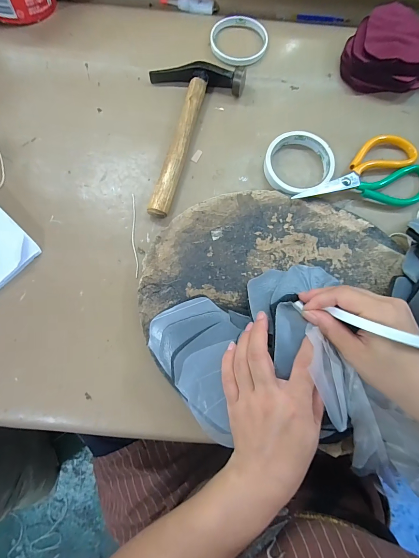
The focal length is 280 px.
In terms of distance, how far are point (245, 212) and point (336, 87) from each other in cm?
23.9

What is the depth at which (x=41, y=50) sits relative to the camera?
1.315ft

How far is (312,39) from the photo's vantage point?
41.7cm

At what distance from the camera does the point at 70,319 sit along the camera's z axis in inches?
13.22

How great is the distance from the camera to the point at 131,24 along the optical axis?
1.377ft

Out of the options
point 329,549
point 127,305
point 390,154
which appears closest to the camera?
point 329,549

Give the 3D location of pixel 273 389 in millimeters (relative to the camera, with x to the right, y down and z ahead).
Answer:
(56, 97, 247)

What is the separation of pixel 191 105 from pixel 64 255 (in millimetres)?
257

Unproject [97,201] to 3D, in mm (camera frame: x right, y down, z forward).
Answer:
(-147, -101, 366)

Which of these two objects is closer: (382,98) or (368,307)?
(368,307)

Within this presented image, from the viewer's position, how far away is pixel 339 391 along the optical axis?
0.252 m

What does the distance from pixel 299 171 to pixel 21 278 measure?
0.382m

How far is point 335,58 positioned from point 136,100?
0.291 m

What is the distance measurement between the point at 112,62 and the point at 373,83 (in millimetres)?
369

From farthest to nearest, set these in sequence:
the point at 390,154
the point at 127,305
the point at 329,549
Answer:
1. the point at 390,154
2. the point at 127,305
3. the point at 329,549

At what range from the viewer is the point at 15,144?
377mm

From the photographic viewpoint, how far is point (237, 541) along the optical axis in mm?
230

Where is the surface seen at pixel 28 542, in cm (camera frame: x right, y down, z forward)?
(-53.4, 78.0, 83.0)

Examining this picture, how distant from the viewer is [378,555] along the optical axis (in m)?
0.226

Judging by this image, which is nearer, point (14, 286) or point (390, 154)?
point (14, 286)

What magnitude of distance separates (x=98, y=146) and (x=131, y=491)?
45.9 cm

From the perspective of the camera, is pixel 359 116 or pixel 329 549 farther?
pixel 359 116

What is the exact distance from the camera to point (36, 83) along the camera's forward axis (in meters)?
0.395
